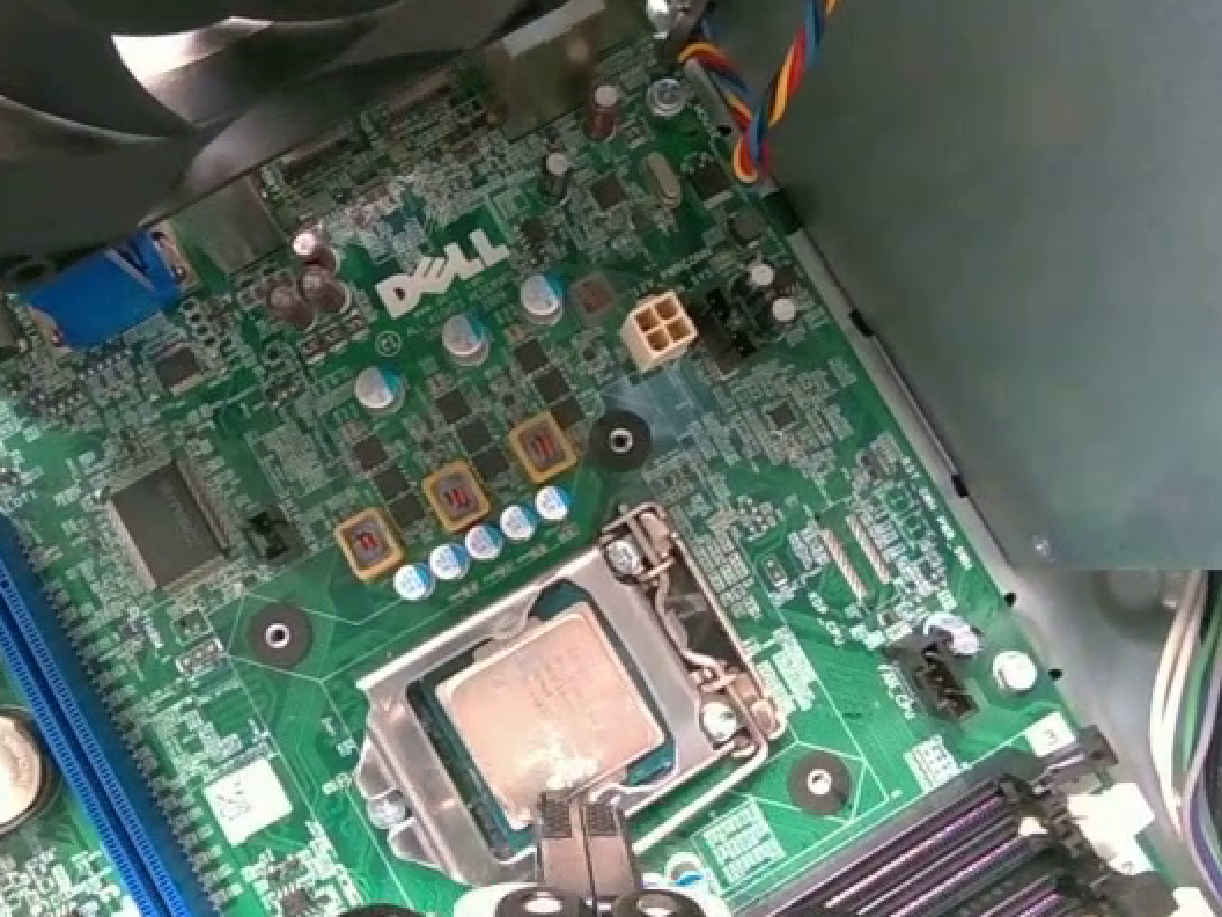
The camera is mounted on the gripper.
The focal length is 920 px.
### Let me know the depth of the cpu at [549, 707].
Approximately 16.6 cm.

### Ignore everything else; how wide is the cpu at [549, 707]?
Roughly 3.3 cm.

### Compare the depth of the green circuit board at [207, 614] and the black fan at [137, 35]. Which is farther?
It would be the green circuit board.

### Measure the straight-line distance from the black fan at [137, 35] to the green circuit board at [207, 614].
Around 10.8 cm.

